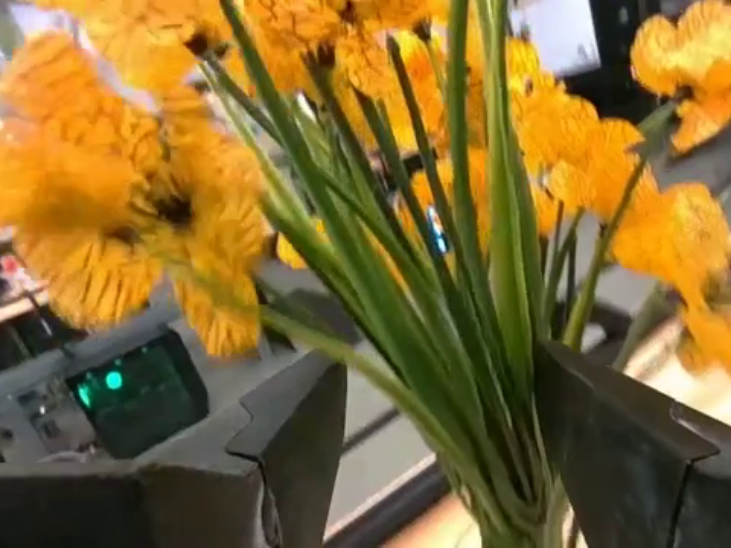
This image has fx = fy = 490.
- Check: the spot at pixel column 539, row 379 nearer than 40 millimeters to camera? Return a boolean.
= false
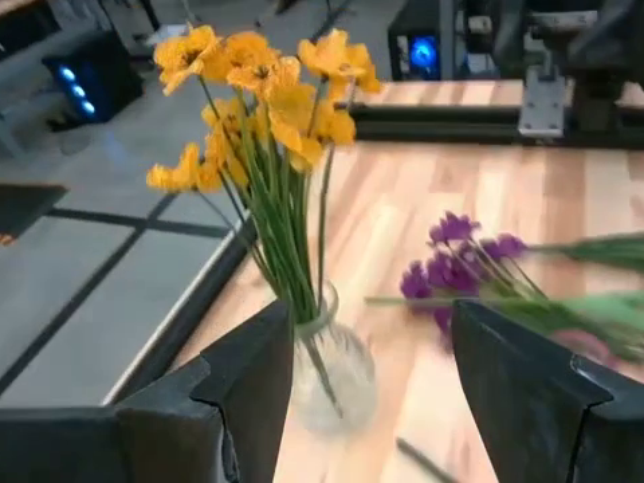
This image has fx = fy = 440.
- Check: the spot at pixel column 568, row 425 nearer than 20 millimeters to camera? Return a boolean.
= false
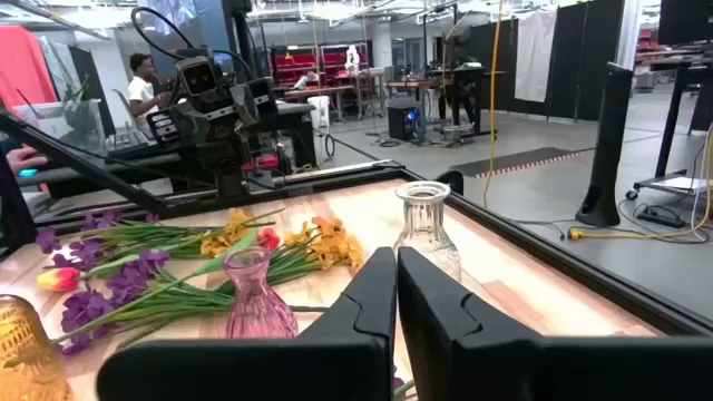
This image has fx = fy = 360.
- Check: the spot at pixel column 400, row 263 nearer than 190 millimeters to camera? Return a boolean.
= true
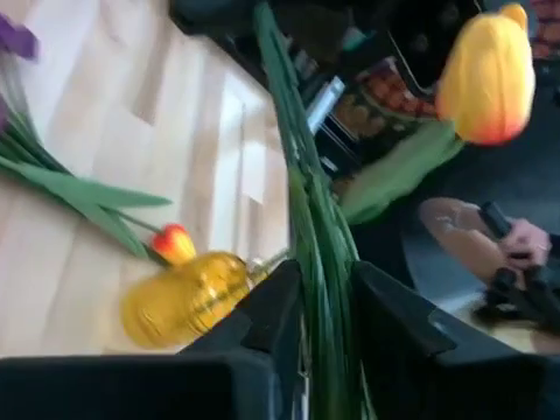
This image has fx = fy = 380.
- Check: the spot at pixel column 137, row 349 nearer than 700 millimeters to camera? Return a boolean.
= true
